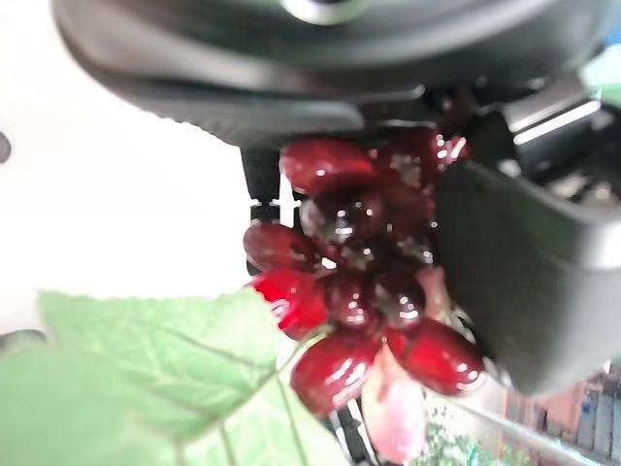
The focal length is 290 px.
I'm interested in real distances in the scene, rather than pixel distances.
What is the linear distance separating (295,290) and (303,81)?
0.049 m

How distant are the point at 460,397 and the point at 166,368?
0.071 meters

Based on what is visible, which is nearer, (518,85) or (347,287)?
(518,85)

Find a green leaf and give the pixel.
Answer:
[166, 383]

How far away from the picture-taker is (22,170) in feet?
1.497

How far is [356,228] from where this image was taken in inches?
2.92

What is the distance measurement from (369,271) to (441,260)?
1.8 centimetres

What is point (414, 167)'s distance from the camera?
71 millimetres

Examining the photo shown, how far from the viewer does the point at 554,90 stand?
0.051 meters

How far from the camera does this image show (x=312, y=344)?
3.15 inches

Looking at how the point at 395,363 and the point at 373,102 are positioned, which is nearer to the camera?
the point at 373,102

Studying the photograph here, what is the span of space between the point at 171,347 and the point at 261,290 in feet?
0.082

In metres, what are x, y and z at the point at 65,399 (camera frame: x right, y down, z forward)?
(-0.053, 0.033, 0.061)

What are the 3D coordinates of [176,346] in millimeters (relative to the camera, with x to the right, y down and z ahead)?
(-36, 25, 72)

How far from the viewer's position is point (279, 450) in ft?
0.238

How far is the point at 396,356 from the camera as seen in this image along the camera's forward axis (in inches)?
3.00

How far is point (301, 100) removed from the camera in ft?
0.185
